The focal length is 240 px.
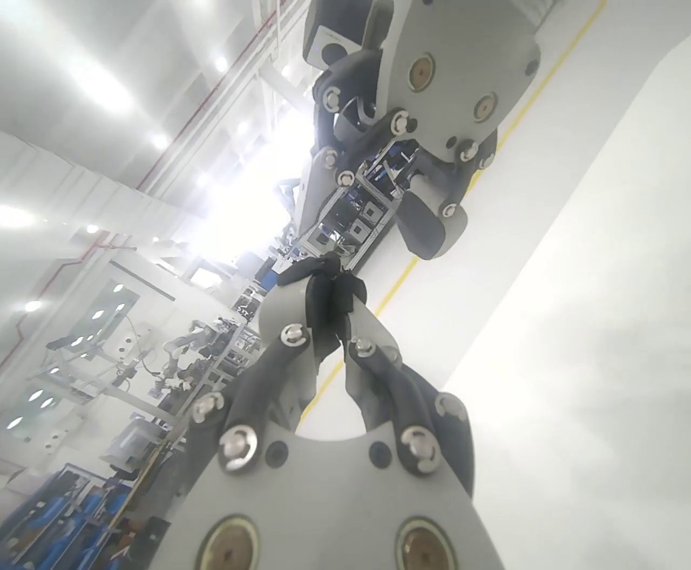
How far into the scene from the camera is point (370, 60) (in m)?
0.104

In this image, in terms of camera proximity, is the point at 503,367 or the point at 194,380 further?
the point at 194,380

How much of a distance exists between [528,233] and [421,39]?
1636 mm

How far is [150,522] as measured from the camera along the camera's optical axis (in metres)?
2.491

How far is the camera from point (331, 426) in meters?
1.733

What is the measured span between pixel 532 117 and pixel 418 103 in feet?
9.271

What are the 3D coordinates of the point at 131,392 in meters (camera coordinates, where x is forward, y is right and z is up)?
(3.554, -2.961, -1.605)

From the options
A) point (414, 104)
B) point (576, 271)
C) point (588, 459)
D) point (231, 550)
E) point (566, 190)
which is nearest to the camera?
point (231, 550)

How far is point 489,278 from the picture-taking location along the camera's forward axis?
4.476 feet

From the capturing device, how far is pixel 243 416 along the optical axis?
6.6 centimetres

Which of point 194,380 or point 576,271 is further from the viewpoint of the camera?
point 194,380

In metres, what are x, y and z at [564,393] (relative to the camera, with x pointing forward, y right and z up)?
(0.268, 0.258, -0.123)

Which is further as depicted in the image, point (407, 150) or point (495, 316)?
point (407, 150)

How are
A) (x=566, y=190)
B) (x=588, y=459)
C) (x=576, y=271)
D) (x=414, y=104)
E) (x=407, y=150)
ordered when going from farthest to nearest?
1. (x=407, y=150)
2. (x=566, y=190)
3. (x=576, y=271)
4. (x=588, y=459)
5. (x=414, y=104)

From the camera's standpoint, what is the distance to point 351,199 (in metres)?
3.230

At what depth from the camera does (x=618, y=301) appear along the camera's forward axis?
0.279 m

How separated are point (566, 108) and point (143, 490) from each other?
5.437 m

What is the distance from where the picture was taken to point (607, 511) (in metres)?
0.198

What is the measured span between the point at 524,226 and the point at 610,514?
156.3cm

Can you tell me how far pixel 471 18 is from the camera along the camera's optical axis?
0.088 meters

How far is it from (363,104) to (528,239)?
159.7 centimetres

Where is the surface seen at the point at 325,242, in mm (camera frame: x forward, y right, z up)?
(3274, -89, 554)

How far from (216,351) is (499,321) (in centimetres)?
395.1
